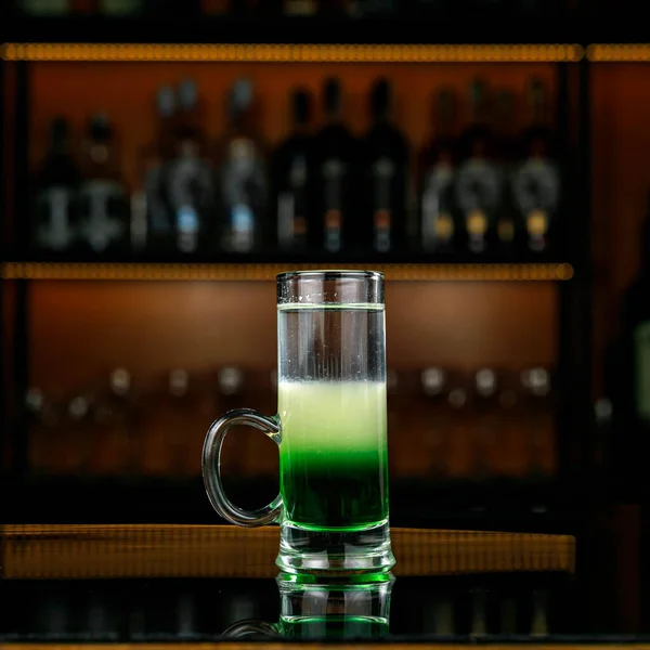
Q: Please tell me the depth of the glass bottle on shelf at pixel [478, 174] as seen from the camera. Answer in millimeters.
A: Depth: 2648mm.
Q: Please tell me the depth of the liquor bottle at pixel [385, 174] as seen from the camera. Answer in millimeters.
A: Depth: 2616mm.
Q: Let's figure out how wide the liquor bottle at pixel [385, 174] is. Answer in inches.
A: Approximately 2.8in.
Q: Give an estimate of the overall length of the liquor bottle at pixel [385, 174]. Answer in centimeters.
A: Around 29.6cm long.
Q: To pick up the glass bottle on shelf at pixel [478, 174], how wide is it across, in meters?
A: I'd put it at 0.072m.
